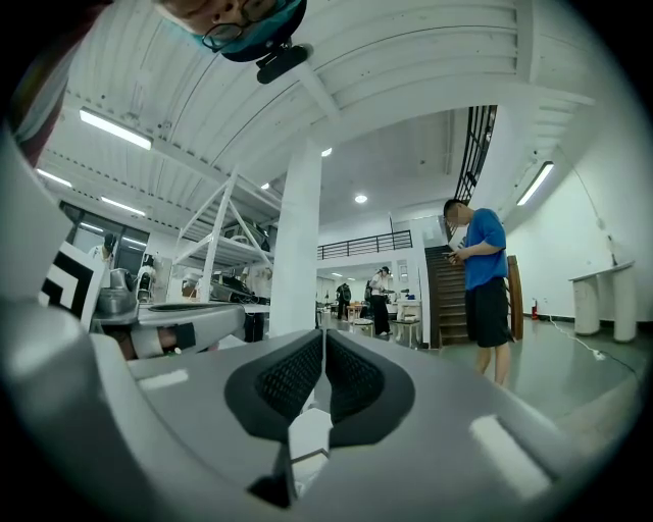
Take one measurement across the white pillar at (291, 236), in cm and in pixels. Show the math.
Actual span ≈ 31.2 cm
Opposite edges: (276, 236), (317, 238)
Apparent span = √((317 − 276)² + (238 − 236)²) = 41 px
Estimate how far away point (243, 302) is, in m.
1.25
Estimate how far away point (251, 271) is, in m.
2.13
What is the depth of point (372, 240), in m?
6.16
